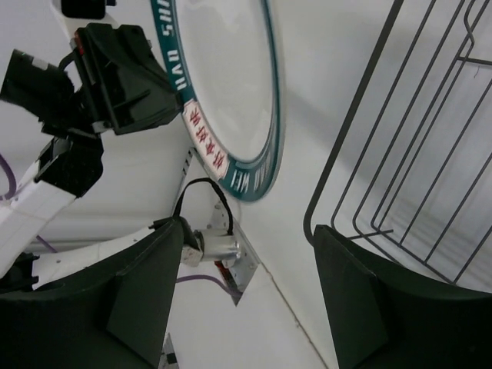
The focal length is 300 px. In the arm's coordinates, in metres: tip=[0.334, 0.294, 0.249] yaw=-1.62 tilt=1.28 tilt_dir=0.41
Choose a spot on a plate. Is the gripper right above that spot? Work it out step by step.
Plate: at (231, 85)
Going straight down, the gripper lands at: (466, 235)
Error right in the image ≈ -0.042 m
Error up in the image ≈ 0.103 m
Image right, in the arm's axes = (cos(yaw), sin(yaw)) = (cos(-1.62), sin(-1.62)) = (-0.049, -0.999)
Image up, in the arm's axes = (-sin(yaw), cos(yaw)) = (0.999, -0.049)
Move = error right × image right + error up × image up = -0.042 × (-0.049, -0.999) + 0.103 × (0.999, -0.049) = (0.105, 0.037) m
Target = tip + move = (0.334, 0.294) + (0.105, 0.037) = (0.439, 0.331) m
Distance to move = √(0.105² + 0.037²) = 0.111 m
Lined up (within 0.02 m)? 0.111 ≥ 0.02, so no
